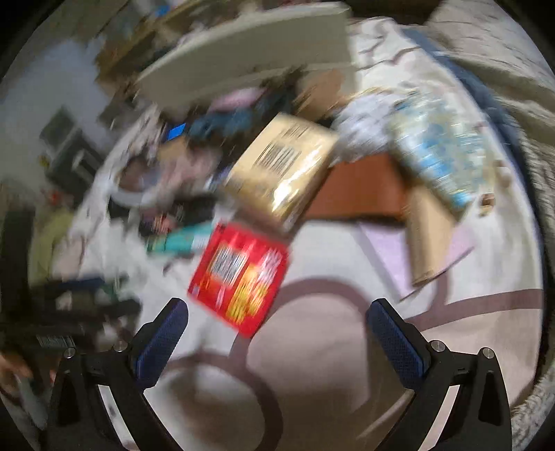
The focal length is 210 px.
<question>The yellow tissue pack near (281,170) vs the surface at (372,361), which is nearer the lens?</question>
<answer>the surface at (372,361)</answer>
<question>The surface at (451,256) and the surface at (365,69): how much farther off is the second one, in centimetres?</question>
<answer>12.9 centimeters</answer>
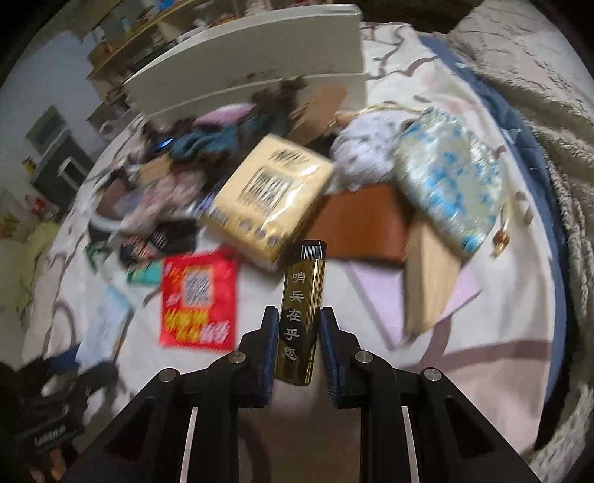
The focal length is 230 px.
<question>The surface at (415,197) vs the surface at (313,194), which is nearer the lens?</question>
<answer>the surface at (415,197)</answer>
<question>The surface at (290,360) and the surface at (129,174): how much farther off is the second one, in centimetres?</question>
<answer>5.2 centimeters</answer>
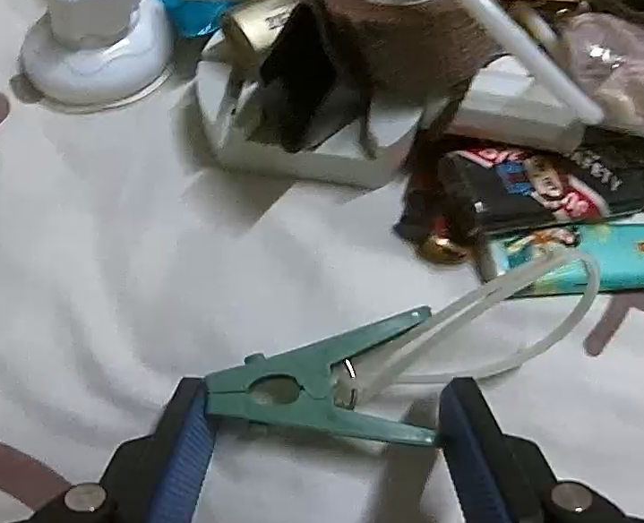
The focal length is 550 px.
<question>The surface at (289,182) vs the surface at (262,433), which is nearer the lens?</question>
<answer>the surface at (262,433)</answer>
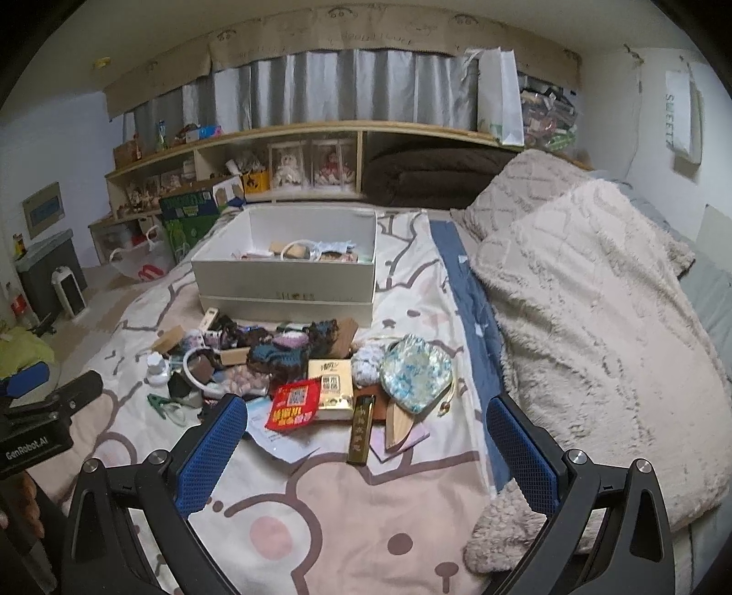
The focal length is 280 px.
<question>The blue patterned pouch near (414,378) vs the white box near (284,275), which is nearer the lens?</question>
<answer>the blue patterned pouch</answer>
